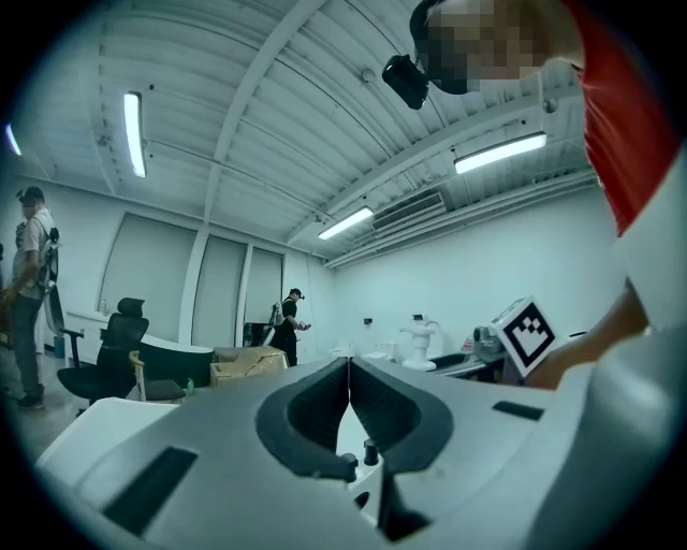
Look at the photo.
Which is at a greater distance from the camera, the surface at (459, 319) or the surface at (407, 322)?
Answer: surface at (407, 322)
Which is at a greater distance from the camera, the surface at (423, 210) or the surface at (272, 155)?
Answer: surface at (423, 210)
Which is at a greater distance from the camera, the surface at (374, 211) or the surface at (304, 126)?
Answer: surface at (374, 211)
Give the depth of the surface at (321, 200) relative to the camera. Report lengths in m. Just the number.
Answer: 2.45
Give the 3D distance separating the surface at (423, 210) and the surface at (459, 319). Report lengths in m. Just the number.
Answer: 1.83
dist the surface at (321, 200) to the surface at (374, 211)? Report lengths in m. Just the number.
Answer: 0.89
Between the surface at (272, 155) and the surface at (304, 126), how far is it? Report lengths in m. Just the number.
Answer: 0.56
